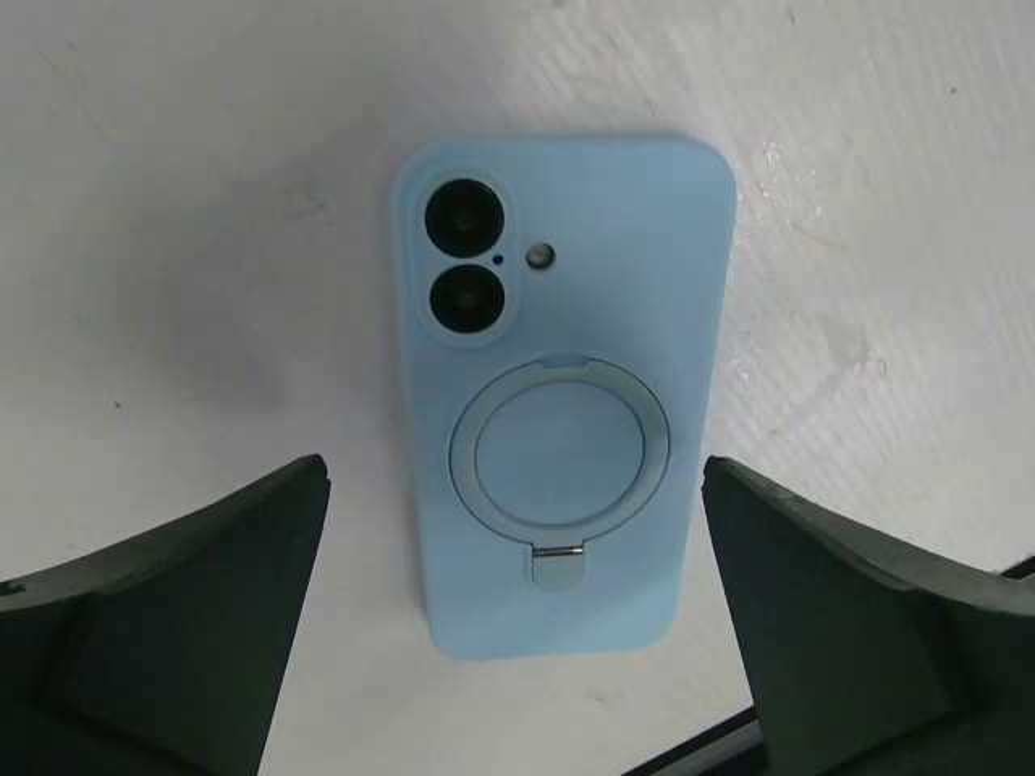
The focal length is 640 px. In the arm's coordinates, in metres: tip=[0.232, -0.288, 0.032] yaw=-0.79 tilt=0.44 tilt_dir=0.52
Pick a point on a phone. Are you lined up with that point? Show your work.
Phone: pixel (561, 262)
Spot straight below the gripper: (509, 448)
Offset right in the picture ≈ 0.012 m
Offset up in the picture ≈ 0.046 m
Picture right, in the arm's axes = (cos(yaw), sin(yaw)) = (cos(-0.79), sin(-0.79)) = (0.704, -0.710)
Picture up, in the arm's axes = (-sin(yaw), cos(yaw)) = (0.710, 0.704)
Move = offset right × picture right + offset up × picture up = 0.012 × (0.704, -0.710) + 0.046 × (0.710, 0.704) = (0.041, 0.024) m
Target = tip + move = (0.232, -0.288) + (0.041, 0.024) = (0.273, -0.264) m
Distance to move = √(0.041² + 0.024²) = 0.048 m
Lined up (within 0.02 m)? 0.048 ≥ 0.02, so no
